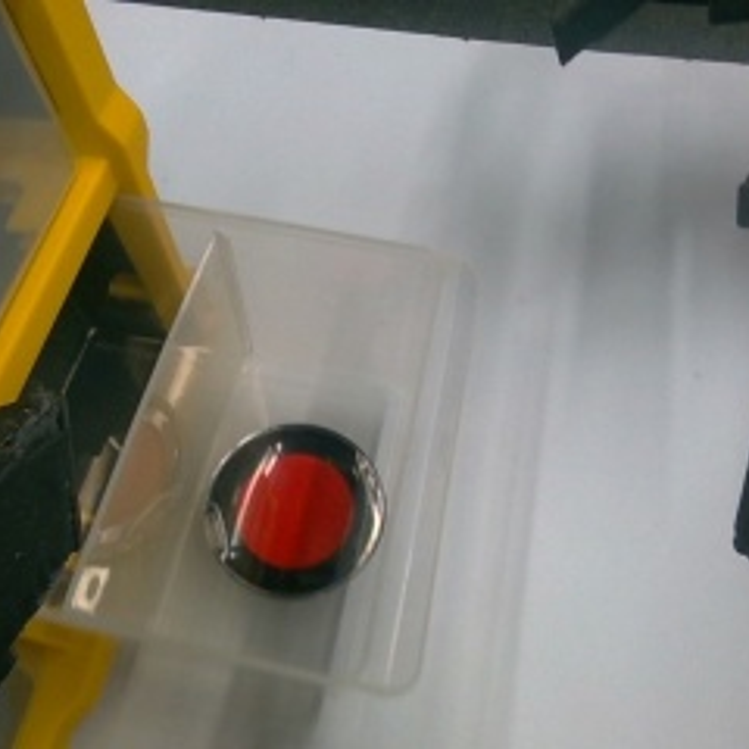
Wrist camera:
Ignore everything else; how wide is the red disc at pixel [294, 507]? 38 mm
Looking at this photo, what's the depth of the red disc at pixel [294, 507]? 235 mm
